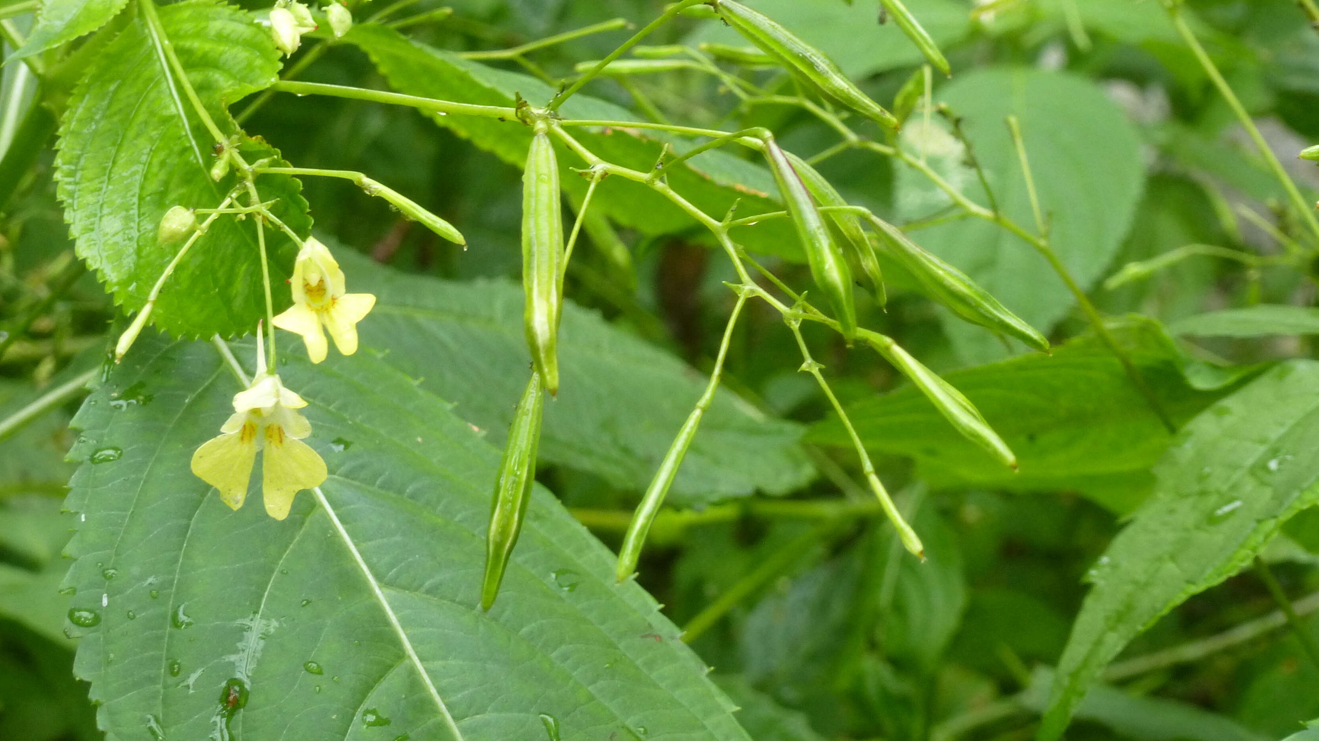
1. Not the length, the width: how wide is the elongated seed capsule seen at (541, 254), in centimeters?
The elongated seed capsule seen at (541, 254) has a width of 0.3 cm.
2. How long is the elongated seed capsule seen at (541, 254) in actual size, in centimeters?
End to end, the elongated seed capsule seen at (541, 254) spans about 1.8 cm.
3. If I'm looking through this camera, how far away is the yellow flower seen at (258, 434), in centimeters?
From where the picture was taken, the yellow flower seen at (258, 434) is about 11.5 cm away.
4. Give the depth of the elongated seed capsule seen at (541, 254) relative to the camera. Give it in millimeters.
The camera is separated from the elongated seed capsule seen at (541, 254) by 104 mm.
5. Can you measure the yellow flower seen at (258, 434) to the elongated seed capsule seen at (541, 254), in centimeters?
Measured in 3D, the distance from the yellow flower seen at (258, 434) to the elongated seed capsule seen at (541, 254) is 2.7 cm.
